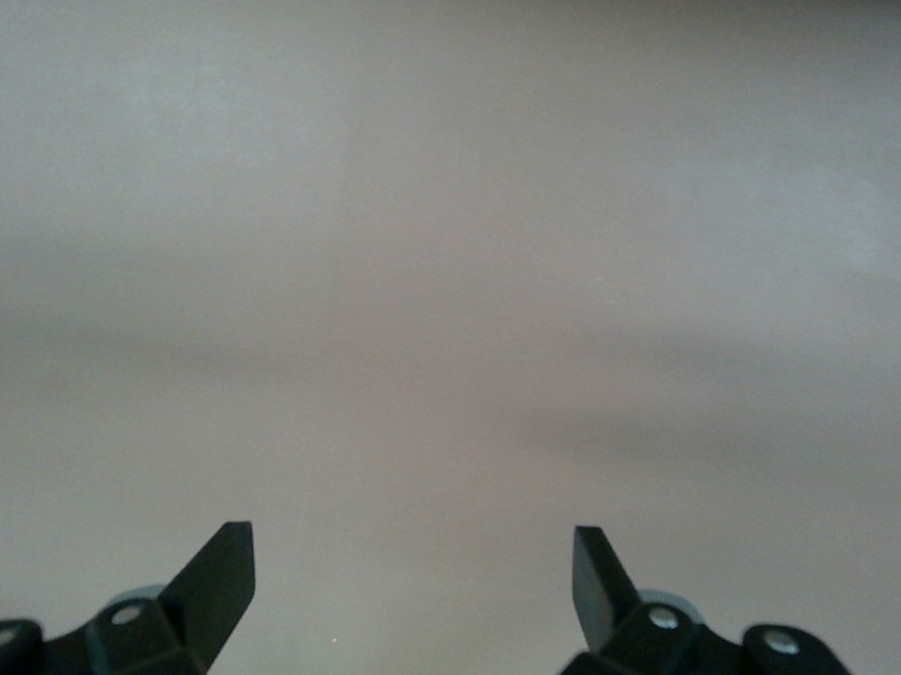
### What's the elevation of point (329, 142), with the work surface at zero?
0.0 cm

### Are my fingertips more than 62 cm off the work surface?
no

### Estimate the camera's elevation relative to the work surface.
51.0 cm

